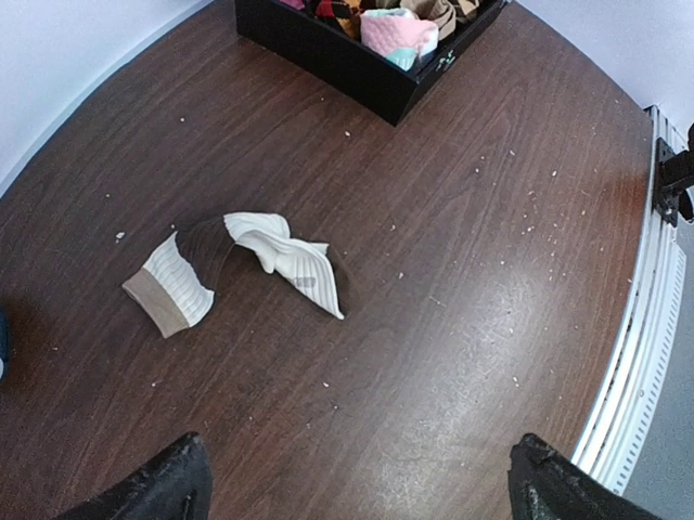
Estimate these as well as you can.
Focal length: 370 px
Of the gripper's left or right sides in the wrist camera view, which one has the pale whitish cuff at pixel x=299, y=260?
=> Left.
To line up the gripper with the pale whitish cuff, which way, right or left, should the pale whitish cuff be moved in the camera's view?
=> Right.
